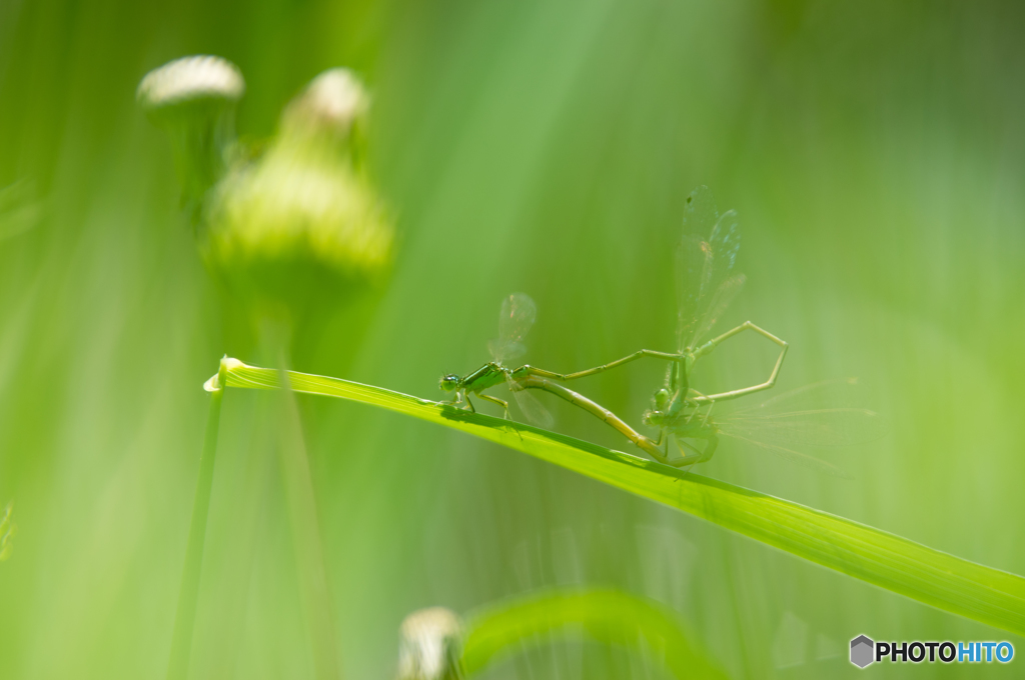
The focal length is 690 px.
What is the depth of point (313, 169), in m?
0.05
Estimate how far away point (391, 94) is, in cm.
8.7
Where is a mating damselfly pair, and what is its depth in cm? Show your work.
Pixel: (678, 389)
Endpoints: (493, 340), (878, 417)
Apparent size = √((878 − 493)² + (417 − 340)²) = 393 px
Physical size ≈ 4.5 cm
Distance = focal length × physical size ÷ apparent size = 690 × 4.5 ÷ 393 = 7.9 cm
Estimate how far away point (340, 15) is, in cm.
7.8
